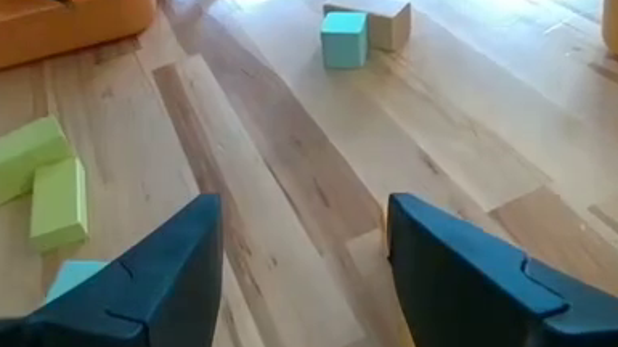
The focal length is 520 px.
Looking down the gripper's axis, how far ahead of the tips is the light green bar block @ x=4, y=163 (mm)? about 201 millimeters
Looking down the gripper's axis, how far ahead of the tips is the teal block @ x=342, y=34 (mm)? about 275 millimeters
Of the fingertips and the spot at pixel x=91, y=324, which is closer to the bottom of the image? the spot at pixel x=91, y=324
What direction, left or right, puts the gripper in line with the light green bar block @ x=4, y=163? left
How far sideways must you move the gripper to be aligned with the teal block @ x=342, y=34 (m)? right 0.046 meters
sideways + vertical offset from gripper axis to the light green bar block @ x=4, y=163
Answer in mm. left 172 millimeters and down 81 millimeters
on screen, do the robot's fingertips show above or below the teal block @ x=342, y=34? below
